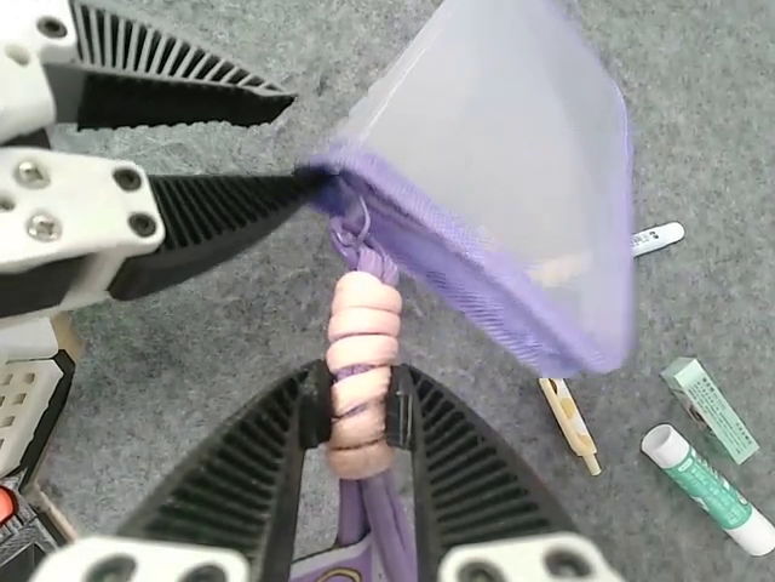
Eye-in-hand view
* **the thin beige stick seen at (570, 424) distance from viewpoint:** 11 in
